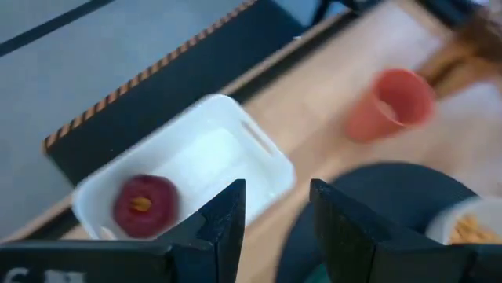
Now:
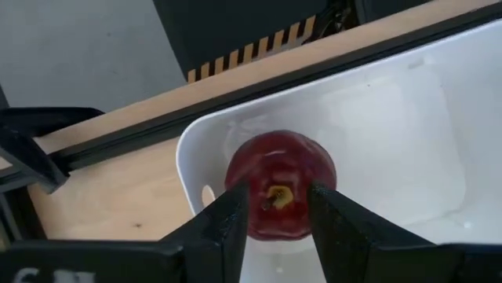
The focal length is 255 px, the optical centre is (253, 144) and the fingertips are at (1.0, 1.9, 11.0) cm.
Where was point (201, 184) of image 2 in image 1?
[98, 224]
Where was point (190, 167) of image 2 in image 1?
[89, 213]
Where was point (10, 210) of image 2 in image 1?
out of view
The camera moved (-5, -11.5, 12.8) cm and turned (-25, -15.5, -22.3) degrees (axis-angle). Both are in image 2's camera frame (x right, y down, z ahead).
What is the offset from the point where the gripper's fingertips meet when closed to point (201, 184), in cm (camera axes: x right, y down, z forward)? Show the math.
In image 1: (98, 224)
Lens distortion: small
With the camera's turn undone = (98, 224) rotated by (25, 15.5, 22.3) degrees = (184, 64)
Shift in y = 64 − 184 = -120 px
Pixels from centre = 64 − 144 = -80 px
Depth = (focal length × move down − pixels from centre × move ahead) ÷ shift = (255 × (-11.5) − (-80) × 12.8) ÷ (-120) = (-2932.5 − (-1024)) ÷ (-120) = -1908.5 ÷ (-120) = 15.9 cm
Right of the camera = (x − centre x) × depth ÷ focal length = (201 − 253) × 15.9 ÷ 255 = -3.2 cm
Down from the camera = (y − centre y) × depth ÷ focal length = (184 − 144) × 15.9 ÷ 255 = 2.5 cm
Offset = (right, down, depth) − fingertips = (-3.2, 2.5, 15.9) − (1.0, 1.9, 11.0) = (-4.2, 0.6, 4.9) cm
Would closing now pinch that exact spot? no
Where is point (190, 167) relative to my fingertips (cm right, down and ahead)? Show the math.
In image 1: (89, 213)
Lens distortion: small
With the camera's turn undone = (89, 213) rotated by (25, 15.5, 22.3) degrees = (179, 52)
Shift in y = 52 − 167 = -115 px
Pixels from centre = 52 − 144 = -92 px
Depth = (focal length × move down − pixels from centre × move ahead) ÷ shift = (255 × (-11.5) − (-92) × 12.8) ÷ (-115) = (-2932.5 − (-1177.6)) ÷ (-115) = -1754.9 ÷ (-115) = 15.3 cm
Right of the camera = (x − centre x) × depth ÷ focal length = (190 − 253) × 15.3 ÷ 255 = -3.8 cm
Down from the camera = (y − centre y) × depth ÷ focal length = (167 − 144) × 15.3 ÷ 255 = 1.4 cm
Offset = (right, down, depth) − fingertips = (-3.8, 1.4, 15.3) − (1.0, 1.9, 11.0) = (-4.8, -0.5, 4.3) cm
Would closing now pinch that exact spot? no
